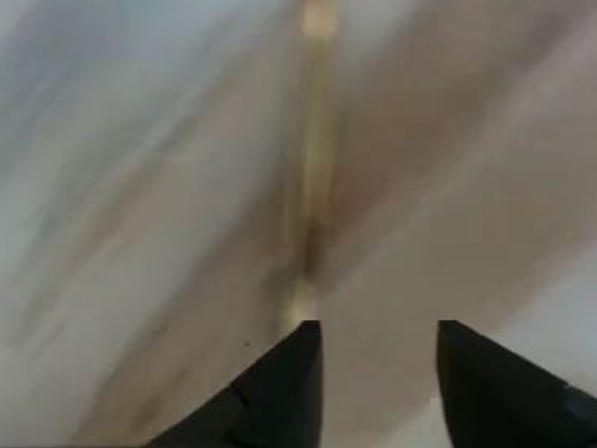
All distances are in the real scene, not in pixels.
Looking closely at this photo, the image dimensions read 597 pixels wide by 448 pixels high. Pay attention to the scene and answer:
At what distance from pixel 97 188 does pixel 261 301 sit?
0.150 feet

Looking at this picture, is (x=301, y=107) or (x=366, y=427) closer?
(x=301, y=107)

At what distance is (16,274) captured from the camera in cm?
12.4

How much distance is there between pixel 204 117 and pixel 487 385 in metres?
0.080

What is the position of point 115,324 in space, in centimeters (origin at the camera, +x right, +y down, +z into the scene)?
(-4.5, 2.5, 13.0)

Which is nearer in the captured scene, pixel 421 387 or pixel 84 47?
pixel 84 47

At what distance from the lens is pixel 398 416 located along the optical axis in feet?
0.473

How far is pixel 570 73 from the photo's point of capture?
12.0 cm

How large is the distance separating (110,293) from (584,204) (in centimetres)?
12.0

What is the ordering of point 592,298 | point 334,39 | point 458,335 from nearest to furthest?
point 458,335 < point 334,39 < point 592,298

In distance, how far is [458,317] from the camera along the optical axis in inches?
5.37

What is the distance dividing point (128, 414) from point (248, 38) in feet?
0.323

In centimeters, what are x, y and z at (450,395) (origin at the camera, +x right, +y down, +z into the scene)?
(2.7, 3.1, 9.1)

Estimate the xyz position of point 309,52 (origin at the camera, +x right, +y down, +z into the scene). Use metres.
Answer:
(0.003, -0.037, 0.115)

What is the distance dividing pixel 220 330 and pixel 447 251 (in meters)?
0.061

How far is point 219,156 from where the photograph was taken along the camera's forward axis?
12.0 cm

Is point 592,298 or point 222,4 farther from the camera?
point 592,298

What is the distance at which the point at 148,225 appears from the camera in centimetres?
12.3

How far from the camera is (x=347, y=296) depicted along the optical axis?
13.2 centimetres

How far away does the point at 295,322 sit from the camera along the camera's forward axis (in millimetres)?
133

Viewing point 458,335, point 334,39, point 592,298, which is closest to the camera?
point 458,335

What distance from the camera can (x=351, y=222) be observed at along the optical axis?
0.127m

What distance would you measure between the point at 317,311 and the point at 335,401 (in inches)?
1.12
